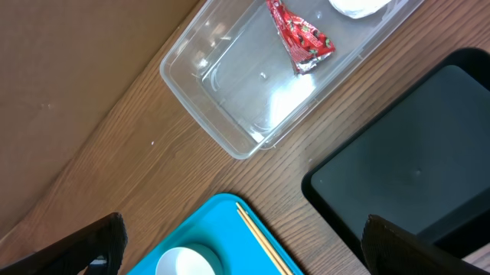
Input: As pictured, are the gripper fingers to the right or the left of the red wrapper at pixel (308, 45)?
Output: Left
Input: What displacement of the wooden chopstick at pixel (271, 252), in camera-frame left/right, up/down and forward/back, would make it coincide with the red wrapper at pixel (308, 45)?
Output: Right: 50 mm, up: 321 mm, back: 40 mm
